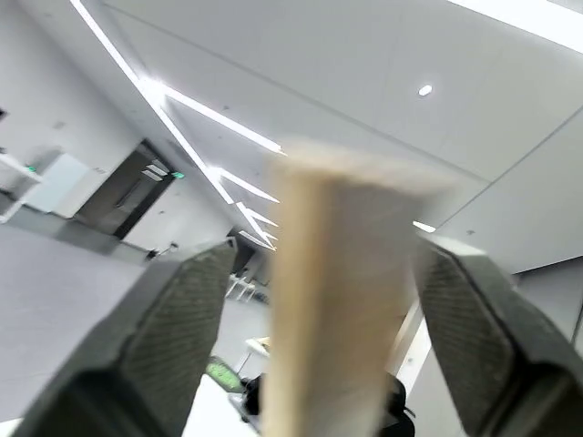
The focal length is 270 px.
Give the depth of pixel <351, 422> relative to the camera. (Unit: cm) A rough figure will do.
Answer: The depth is 11 cm.
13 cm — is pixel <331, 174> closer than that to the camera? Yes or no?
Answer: yes
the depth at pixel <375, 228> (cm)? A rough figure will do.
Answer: About 7 cm.
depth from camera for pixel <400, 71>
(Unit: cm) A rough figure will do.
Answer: Pixel <400, 71> sits about 168 cm away.
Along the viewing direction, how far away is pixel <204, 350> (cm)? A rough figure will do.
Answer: Roughly 8 cm from the viewpoint.
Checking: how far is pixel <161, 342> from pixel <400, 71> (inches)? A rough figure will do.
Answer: approx 79 in
